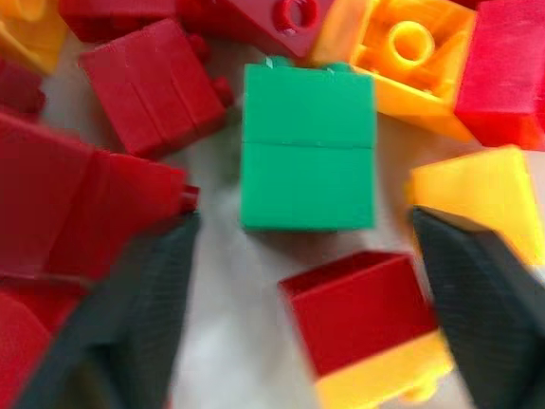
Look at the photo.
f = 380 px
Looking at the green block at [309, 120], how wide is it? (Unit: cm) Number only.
3.3
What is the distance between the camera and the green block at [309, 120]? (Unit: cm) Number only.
9.4
